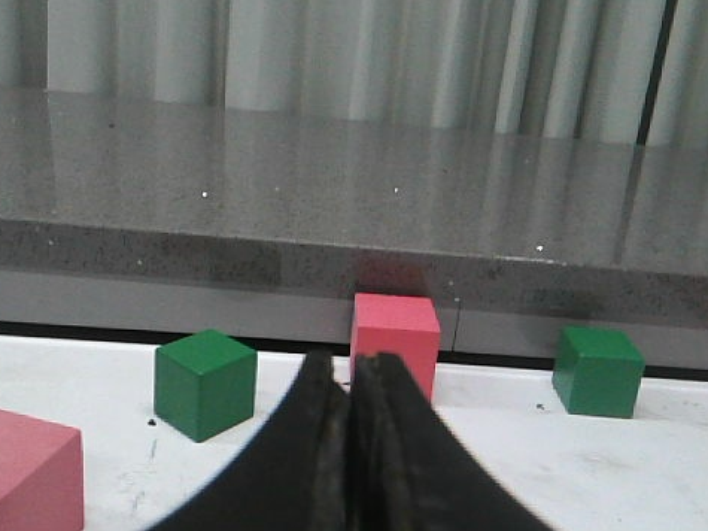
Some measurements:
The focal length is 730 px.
Q1. Based on this photo, what's the distance between the spot at pixel (394,351) and the spot at pixel (652,87)? Use inches. Roughly is fine. Format: JSON
A1. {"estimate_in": 29}

Q2. Based on this photo, what's the distance between the spot at pixel (270,91) and the spot at pixel (204,12)? Use inches. Roughly is fine. Format: JSON
A2. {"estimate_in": 6}

Q3. Based on this photo, what's the distance between the spot at pixel (438,79) and the spot at pixel (550,261)? Use inches. Roughly is fine. Format: JSON
A3. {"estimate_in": 20}

Q4. Is the spot at pixel (394,351) in excess of 10 inches from the lens? Format: JSON
A4. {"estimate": true}

Q5. Is it more than 60 inches from the camera to the spot at pixel (204,12)? Format: JSON
A5. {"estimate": false}

Q6. The spot at pixel (534,237) is how far from the camera? Use inches. Roughly is fine. Format: JSON
A6. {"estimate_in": 25}

Q7. Guess how far the spot at pixel (438,79) is from the lens. Use inches. Roughly is fine. Format: JSON
A7. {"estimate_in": 40}

